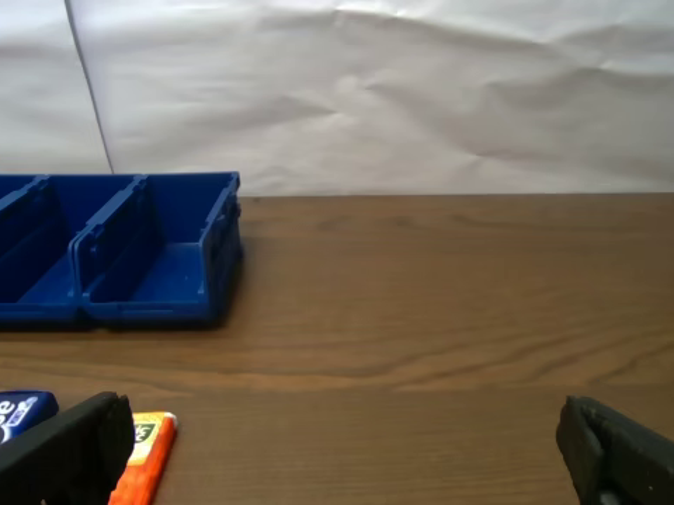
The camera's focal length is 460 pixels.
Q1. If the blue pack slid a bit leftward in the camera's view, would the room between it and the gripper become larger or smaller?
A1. Larger.

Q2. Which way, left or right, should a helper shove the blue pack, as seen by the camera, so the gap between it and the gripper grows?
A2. Left.

